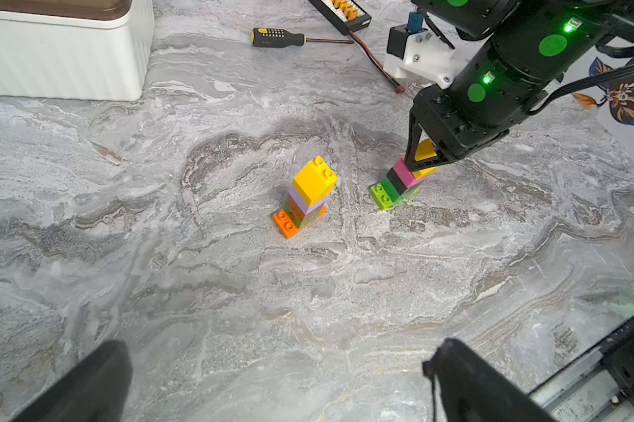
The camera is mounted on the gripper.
If we only count the gripper's forward direction, how far is the yellow top brick at column 315, row 182 from the fingertips? Use centimetres. Roughly is fine.
23
Does the end effector need a leftward or rightward shift to align with the yellow top brick at column 315, row 182?
right
